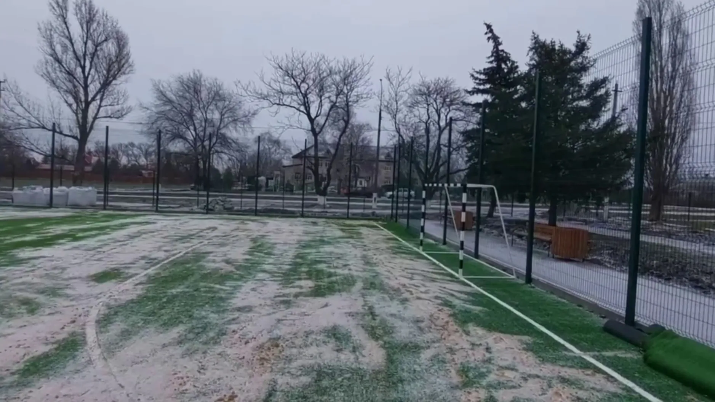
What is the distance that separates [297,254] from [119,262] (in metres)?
3.13

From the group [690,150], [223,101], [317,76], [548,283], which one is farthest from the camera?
[223,101]

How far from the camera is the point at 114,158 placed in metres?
28.6

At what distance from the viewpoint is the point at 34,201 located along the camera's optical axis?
23.0 m

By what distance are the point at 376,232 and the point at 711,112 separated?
12093 millimetres

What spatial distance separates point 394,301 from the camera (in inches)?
255

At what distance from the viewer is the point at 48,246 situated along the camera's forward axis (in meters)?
10.2

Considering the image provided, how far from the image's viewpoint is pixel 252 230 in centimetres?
1555

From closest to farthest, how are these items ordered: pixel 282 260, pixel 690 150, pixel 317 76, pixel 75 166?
pixel 690 150 → pixel 282 260 → pixel 75 166 → pixel 317 76

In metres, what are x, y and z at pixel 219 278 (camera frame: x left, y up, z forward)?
(1.83, -1.02, 7.64)

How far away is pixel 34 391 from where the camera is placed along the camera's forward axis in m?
3.45

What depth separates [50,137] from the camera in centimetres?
2853

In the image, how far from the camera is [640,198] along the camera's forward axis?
17.4 ft

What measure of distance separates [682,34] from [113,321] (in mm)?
5818

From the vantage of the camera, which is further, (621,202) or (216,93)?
(216,93)

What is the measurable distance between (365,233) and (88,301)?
410 inches

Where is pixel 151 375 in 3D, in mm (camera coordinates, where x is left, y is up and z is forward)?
(1357, -1148, 3791)

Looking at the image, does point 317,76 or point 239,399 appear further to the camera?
point 317,76

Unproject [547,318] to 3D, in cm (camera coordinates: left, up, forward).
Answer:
(-196, -121, 596)

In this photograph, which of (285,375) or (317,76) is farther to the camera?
(317,76)

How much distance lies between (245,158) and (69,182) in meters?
8.53

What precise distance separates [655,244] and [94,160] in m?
31.2

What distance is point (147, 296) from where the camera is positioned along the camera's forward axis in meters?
6.26
